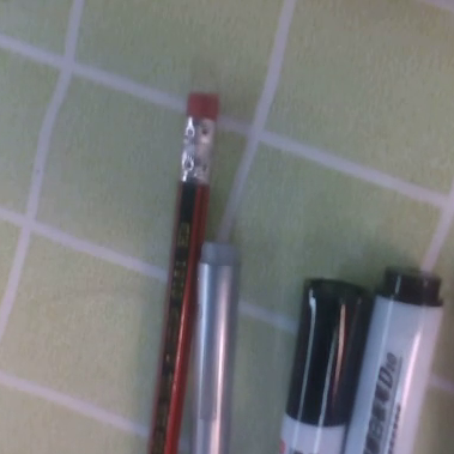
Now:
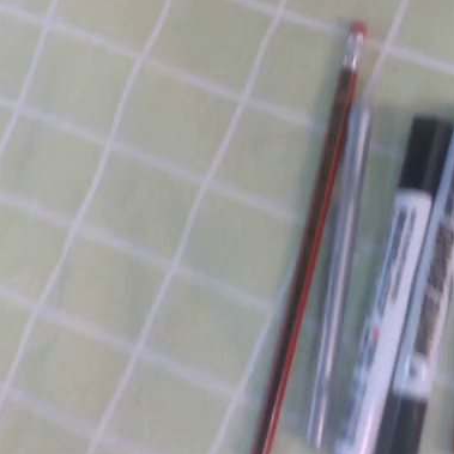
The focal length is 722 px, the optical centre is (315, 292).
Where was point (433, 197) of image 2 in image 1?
[343, 429]
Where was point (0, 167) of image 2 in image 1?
out of view
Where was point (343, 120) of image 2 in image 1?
[187, 276]
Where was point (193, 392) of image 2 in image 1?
out of view
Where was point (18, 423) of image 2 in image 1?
out of view
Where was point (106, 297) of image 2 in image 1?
out of view
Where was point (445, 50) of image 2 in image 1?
[357, 142]
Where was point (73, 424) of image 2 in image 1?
out of view
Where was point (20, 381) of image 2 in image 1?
out of view
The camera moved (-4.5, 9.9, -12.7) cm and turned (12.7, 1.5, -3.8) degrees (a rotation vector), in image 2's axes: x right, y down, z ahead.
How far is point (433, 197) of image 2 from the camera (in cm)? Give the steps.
In image 1: (343, 429)
Lens distortion: small
With the camera's turn undone = (343, 429) rotated by (-12.7, -1.5, 3.8) degrees = (310, 606)
Disparity in y = 606 − 197 = 409 px
Pixels from centre = 606 − 292 = 314 px
Depth = (focal length × move down − pixels from centre × move ahead) / disparity = (722 × 9.9 − 314 × (-12.7)) / 409 = (7147.8 − (-3987.8)) / 409 = 11135.6 / 409 = 27.2 cm
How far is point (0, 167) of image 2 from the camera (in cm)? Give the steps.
In image 1: out of view, so can't triangulate
Depth ≈ 32.2 cm
